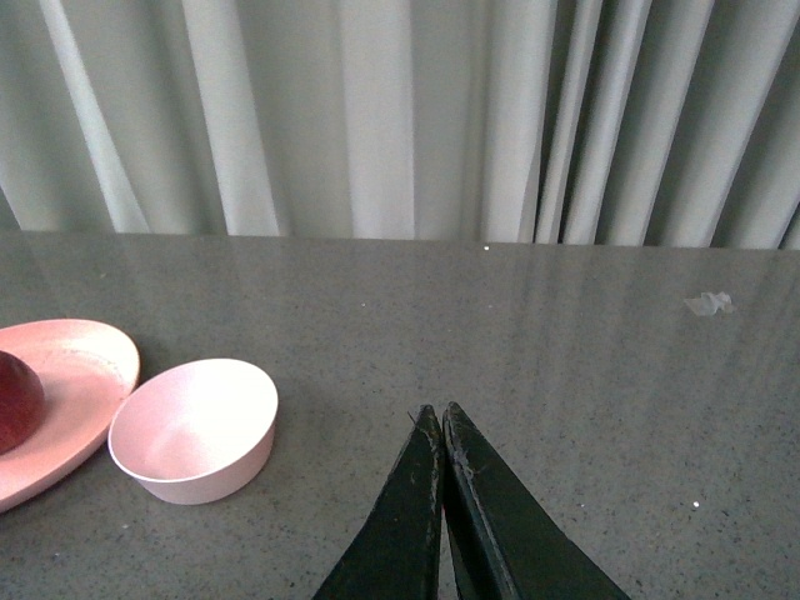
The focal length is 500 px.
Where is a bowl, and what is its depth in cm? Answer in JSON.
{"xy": [193, 434], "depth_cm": 39.7}
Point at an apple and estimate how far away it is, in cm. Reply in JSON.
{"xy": [20, 386], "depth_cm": 38.6}
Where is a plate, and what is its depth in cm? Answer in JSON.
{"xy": [84, 361], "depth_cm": 47.5}
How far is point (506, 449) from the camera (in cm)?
39.0
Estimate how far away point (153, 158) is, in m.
0.67
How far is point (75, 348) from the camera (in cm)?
48.6
